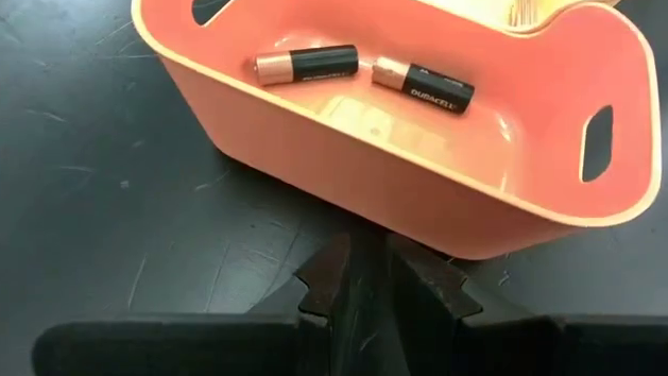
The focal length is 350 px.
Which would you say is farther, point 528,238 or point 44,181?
point 44,181

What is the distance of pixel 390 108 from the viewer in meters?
0.17

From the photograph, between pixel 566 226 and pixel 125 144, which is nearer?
pixel 566 226

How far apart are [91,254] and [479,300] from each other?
138 millimetres

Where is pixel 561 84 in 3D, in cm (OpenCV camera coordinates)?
(10.2, -4.6, 15.3)

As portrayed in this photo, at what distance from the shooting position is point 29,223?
13.4 cm

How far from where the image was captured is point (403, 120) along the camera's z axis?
0.17 m

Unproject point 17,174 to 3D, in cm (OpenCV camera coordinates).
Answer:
(-13.2, -0.6, 14.2)

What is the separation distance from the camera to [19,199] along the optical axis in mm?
138

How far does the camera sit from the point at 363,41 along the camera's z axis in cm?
18.6

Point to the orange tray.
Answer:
(417, 156)

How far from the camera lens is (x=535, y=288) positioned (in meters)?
0.14

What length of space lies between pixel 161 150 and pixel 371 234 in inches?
4.01

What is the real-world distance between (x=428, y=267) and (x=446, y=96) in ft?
0.38

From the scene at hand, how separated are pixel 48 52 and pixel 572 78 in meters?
0.25

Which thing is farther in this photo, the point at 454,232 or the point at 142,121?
the point at 142,121

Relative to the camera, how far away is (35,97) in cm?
16.0

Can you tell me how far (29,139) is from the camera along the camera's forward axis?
0.490 ft
